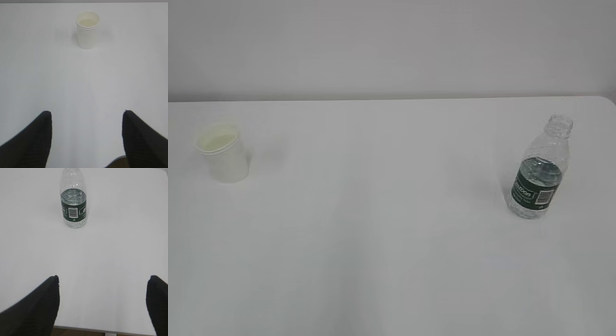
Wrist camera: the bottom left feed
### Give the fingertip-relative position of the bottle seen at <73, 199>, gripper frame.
Left by 59mm; up by 10mm; forward by 287mm.

